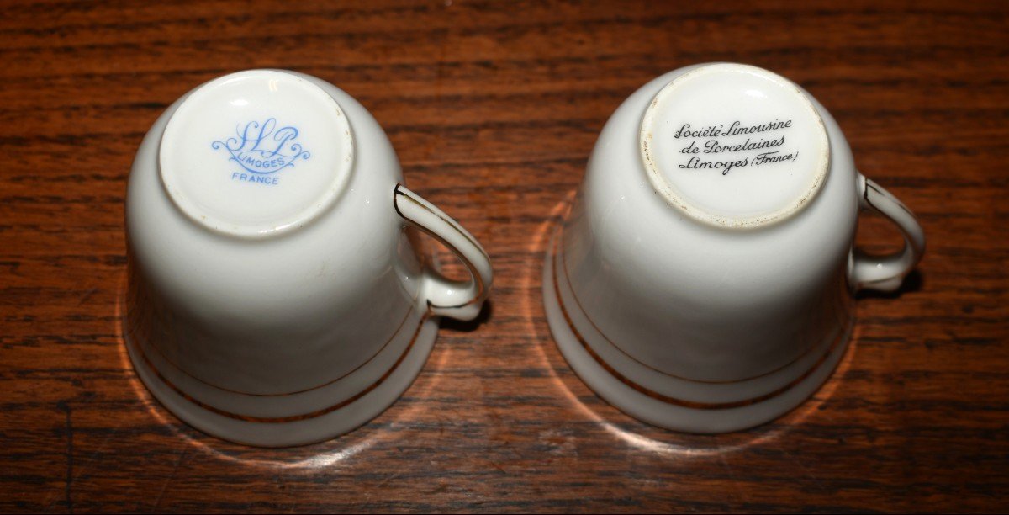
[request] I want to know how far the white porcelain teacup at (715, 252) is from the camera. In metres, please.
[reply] About 0.266 metres.
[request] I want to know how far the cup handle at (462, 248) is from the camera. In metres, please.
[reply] About 0.285 metres.
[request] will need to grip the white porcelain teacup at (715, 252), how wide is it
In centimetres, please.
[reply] About 7.6 centimetres.
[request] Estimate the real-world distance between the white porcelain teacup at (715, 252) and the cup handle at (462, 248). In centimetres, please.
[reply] About 5.4 centimetres.
